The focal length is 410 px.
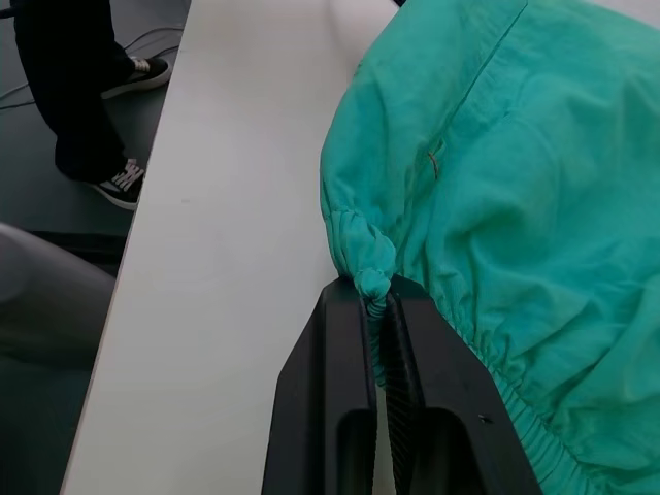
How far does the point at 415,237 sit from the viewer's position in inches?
4.53

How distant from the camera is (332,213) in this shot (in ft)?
0.309

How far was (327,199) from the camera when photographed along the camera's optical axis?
0.095 metres

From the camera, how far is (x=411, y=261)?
0.110m

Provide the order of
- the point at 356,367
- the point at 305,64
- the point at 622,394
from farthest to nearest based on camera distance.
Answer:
the point at 305,64 > the point at 622,394 > the point at 356,367

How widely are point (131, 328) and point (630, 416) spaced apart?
0.177 metres

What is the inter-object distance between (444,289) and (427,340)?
37 millimetres

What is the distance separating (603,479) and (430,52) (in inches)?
4.61

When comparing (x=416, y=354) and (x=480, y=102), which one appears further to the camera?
(x=480, y=102)

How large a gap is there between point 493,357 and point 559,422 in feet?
0.069

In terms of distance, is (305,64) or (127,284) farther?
(305,64)

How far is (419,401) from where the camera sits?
62 mm

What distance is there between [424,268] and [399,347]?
0.041 metres

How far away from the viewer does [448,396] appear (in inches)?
2.42

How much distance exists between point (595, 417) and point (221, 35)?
309mm

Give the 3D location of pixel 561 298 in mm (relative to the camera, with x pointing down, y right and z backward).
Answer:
(13, 59, -101)

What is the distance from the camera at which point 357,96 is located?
10.3 cm

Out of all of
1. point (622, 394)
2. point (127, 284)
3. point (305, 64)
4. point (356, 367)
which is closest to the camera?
point (356, 367)

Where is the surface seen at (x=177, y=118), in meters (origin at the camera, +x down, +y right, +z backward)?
(-0.080, -0.091, -0.251)

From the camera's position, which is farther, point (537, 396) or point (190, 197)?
point (190, 197)

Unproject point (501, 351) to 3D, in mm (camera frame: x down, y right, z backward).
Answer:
(25, 43, -98)

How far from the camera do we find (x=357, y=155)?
0.099 m

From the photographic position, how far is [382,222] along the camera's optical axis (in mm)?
100
